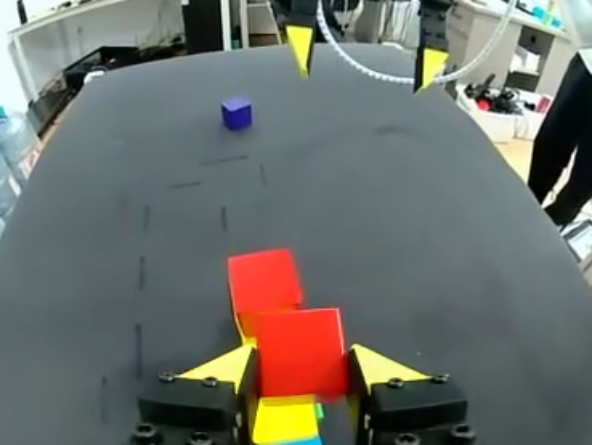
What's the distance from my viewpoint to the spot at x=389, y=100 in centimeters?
About 49.7 centimetres from the camera.
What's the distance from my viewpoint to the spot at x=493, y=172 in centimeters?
About 39.3 centimetres from the camera.
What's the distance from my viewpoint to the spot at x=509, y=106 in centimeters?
About 162.1 centimetres from the camera.
